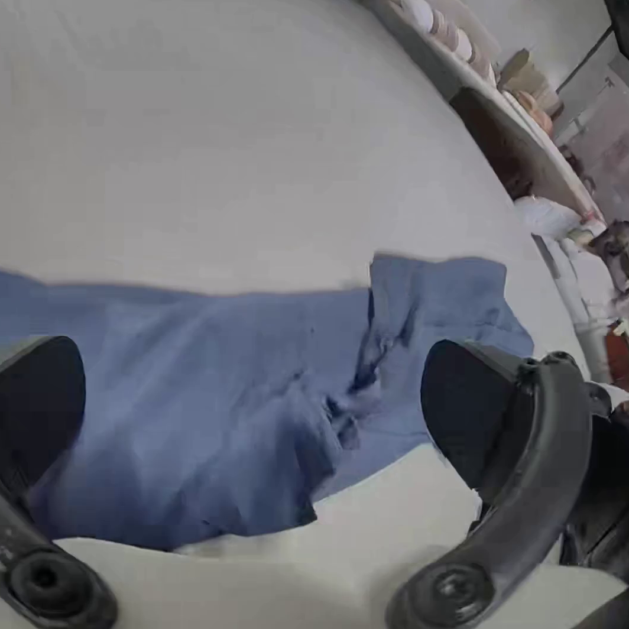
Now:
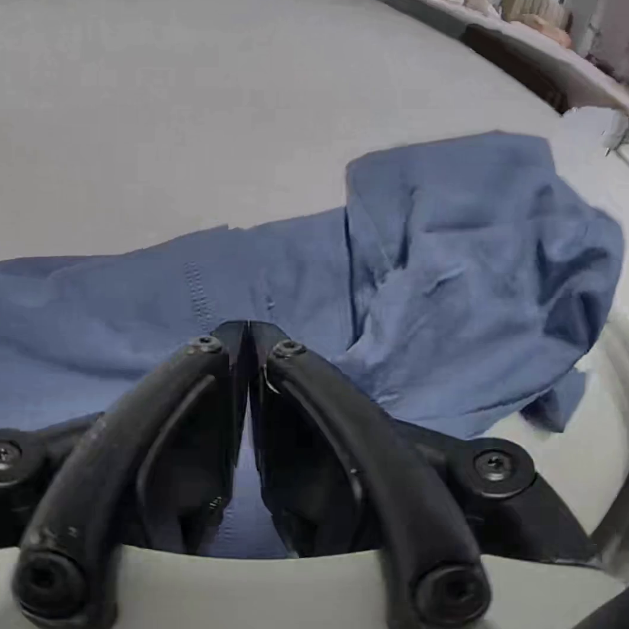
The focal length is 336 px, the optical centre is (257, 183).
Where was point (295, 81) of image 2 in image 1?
[328, 130]
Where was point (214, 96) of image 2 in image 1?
[264, 127]
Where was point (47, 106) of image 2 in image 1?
[109, 86]
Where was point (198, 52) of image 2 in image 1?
[250, 67]
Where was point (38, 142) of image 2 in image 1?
[103, 132]
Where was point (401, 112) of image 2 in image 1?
[402, 185]
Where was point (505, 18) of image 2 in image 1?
[500, 87]
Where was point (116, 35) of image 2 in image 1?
[172, 14]
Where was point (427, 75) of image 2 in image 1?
[426, 147]
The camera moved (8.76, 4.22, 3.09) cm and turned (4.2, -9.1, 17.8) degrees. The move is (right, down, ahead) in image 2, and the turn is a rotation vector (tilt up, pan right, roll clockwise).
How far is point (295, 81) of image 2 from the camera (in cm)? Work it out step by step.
In image 1: (328, 130)
Lens distortion: small
With the camera's turn undone = (328, 130) rotated by (-4.2, 9.1, -17.8) degrees = (367, 125)
Parallax in x = 367 − 295 = 72 px
Pixels from centre = 367 − 257 = 110 px
Depth = (focal length × move right − pixels from centre × move ahead) ÷ parallax = (336 × 8.76 − 110 × 3.09) ÷ 72 = (2943.36 − 339.9) ÷ 72 = 2603.46 ÷ 72 = 36.2 cm
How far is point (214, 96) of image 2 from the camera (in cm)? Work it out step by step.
In image 1: (264, 127)
Lens distortion: small
With the camera's turn undone = (264, 127) rotated by (-4.2, 9.1, -17.8) degrees = (303, 143)
Parallax in x = 303 − 214 = 89 px
Pixels from centre = 303 − 257 = 46 px
Depth = (focal length × move right − pixels from centre × move ahead) ÷ parallax = (336 × 8.76 − 46 × 3.09) ÷ 89 = (2943.36 − 142.14) ÷ 89 = 2801.22 ÷ 89 = 31.5 cm
